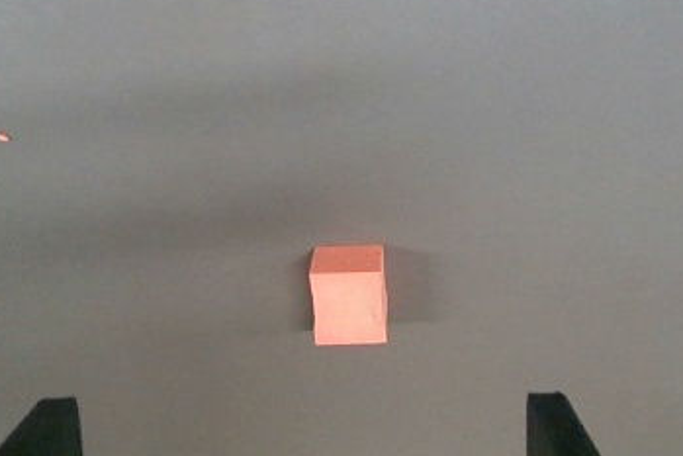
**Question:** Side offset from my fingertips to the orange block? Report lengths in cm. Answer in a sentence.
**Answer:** My estimate is 1.2 cm right.

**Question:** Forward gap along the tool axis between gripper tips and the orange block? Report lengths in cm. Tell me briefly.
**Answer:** Still 43.0 cm.

